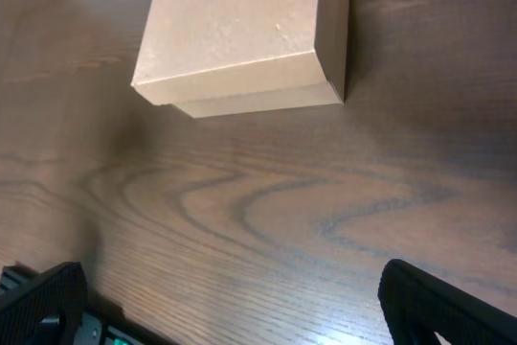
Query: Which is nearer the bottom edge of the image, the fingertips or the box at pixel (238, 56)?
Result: The fingertips.
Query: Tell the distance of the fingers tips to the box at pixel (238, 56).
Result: About 20.7 centimetres.
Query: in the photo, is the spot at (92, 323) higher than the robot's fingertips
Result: No.
